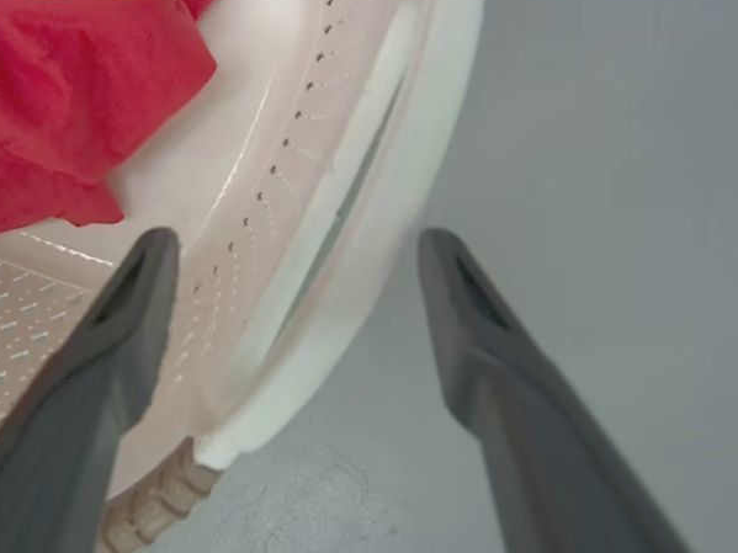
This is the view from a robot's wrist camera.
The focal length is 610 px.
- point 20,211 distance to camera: 22.7 cm
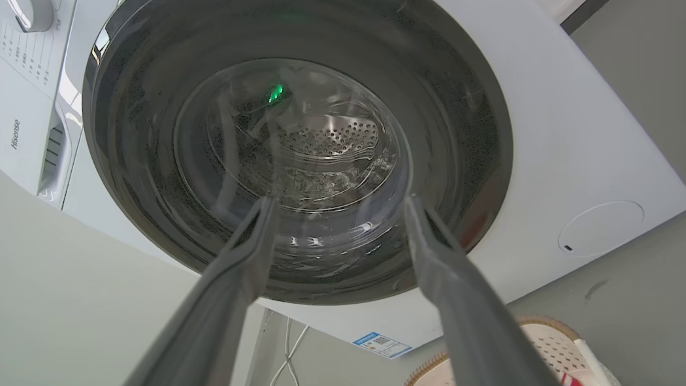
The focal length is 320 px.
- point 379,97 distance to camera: 32.8 cm
